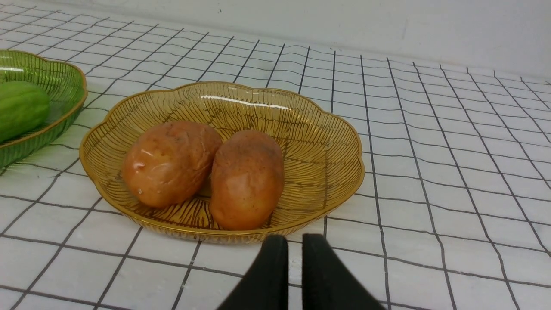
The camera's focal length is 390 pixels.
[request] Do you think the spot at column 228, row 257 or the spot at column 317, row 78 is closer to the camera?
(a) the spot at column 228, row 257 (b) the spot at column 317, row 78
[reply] (a)
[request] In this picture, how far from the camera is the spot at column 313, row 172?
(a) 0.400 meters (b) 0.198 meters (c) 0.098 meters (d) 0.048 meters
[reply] (a)
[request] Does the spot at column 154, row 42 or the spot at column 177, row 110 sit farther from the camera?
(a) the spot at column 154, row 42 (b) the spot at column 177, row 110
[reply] (a)
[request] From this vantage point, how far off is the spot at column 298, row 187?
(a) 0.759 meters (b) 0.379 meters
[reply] (b)
